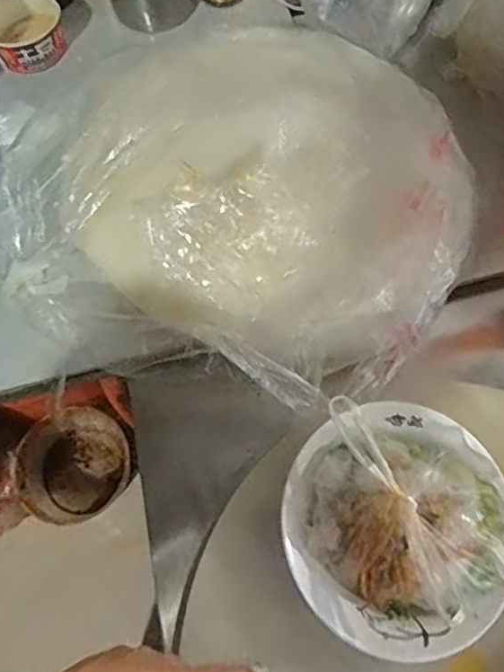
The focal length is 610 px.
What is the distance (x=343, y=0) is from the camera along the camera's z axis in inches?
25.26

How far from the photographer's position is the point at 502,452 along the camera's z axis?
0.631 metres

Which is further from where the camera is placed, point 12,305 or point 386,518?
point 12,305

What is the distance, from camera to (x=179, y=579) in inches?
22.44

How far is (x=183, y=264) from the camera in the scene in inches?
20.69

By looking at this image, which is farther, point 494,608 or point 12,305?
point 12,305

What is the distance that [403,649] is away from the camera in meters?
0.505

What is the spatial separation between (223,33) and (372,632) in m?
0.621

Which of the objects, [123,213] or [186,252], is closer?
[186,252]

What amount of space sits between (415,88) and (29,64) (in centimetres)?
49.6

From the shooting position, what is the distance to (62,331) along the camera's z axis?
24.29 inches

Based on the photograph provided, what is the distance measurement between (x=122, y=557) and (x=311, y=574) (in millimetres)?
1044

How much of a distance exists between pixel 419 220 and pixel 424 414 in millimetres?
178

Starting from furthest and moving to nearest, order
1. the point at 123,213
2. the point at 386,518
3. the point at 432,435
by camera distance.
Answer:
the point at 123,213, the point at 432,435, the point at 386,518

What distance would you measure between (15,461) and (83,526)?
0.303m

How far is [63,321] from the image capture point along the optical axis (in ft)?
2.016

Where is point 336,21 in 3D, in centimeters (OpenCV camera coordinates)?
(10.0, -37.1, 66.0)

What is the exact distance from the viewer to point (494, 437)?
634mm

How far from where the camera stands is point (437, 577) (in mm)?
493

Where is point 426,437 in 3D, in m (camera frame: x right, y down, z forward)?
(0.155, 0.084, 0.550)

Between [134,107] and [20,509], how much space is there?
0.903 m

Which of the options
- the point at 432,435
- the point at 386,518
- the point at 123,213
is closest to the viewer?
the point at 386,518

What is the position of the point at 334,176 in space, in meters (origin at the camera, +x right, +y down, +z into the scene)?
(0.074, -0.142, 0.517)
